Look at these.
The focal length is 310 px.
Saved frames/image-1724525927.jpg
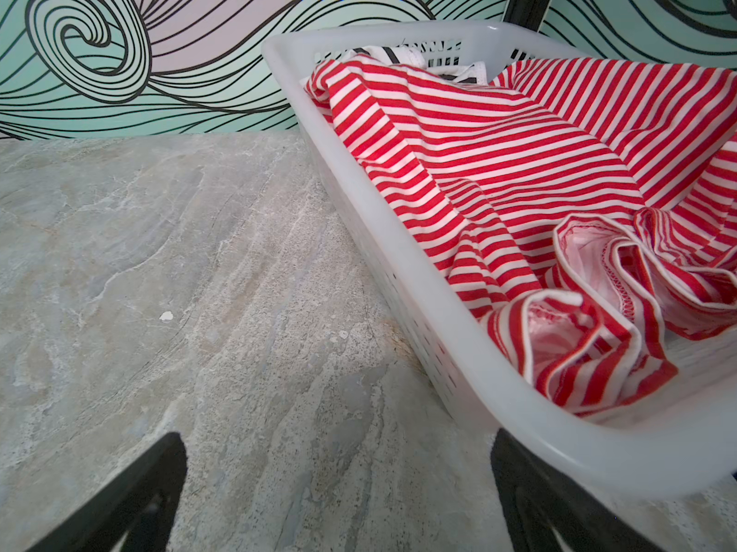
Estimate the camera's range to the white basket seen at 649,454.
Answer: ~7.8 cm
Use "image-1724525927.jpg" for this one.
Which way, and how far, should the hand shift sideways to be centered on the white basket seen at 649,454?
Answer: 8.1 cm to the right
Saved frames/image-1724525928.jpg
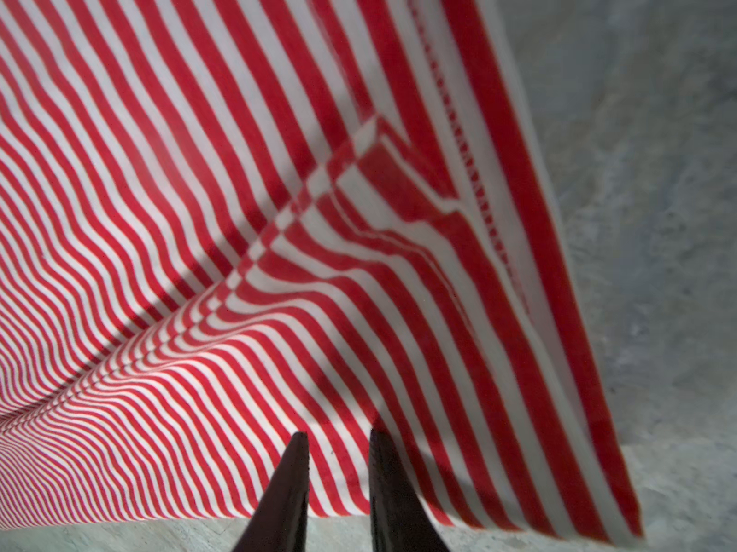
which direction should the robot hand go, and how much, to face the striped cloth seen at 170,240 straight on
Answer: 5.0 cm to the left / 5.2 cm up
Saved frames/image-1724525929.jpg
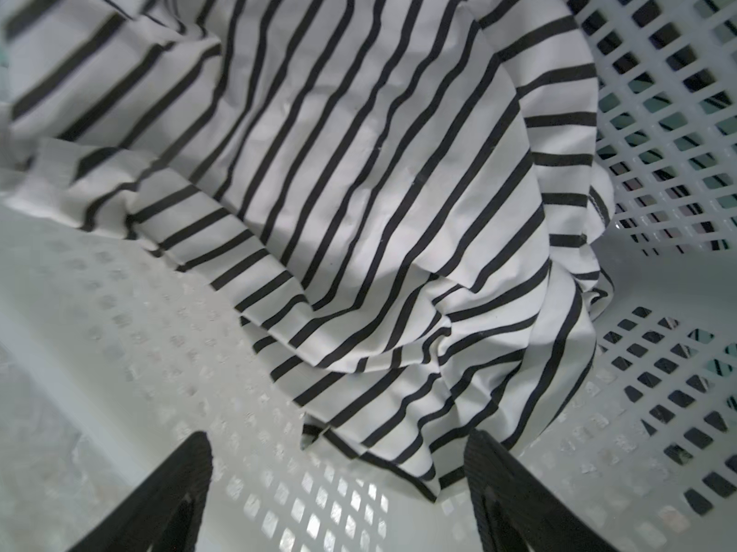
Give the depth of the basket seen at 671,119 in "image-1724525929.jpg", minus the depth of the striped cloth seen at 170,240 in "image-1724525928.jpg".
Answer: 3.8 cm
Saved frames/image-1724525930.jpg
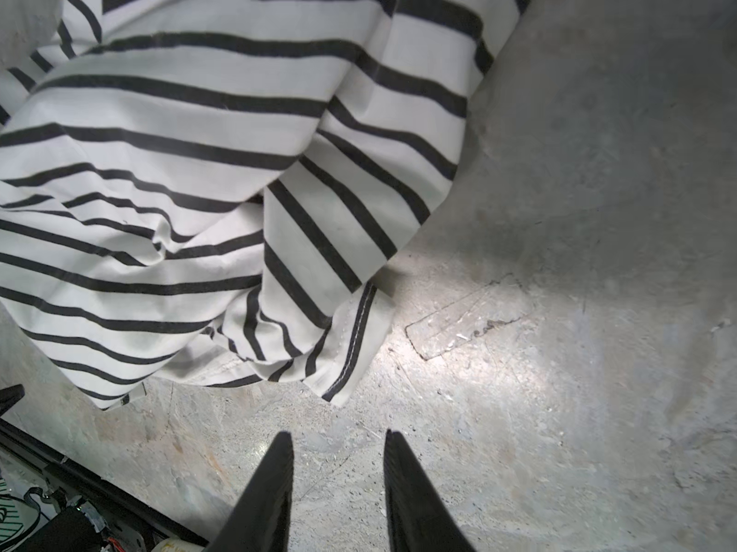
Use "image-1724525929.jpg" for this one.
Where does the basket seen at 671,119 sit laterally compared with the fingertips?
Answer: 14.8 cm to the right
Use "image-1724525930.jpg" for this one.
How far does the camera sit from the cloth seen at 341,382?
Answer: ~15.2 cm
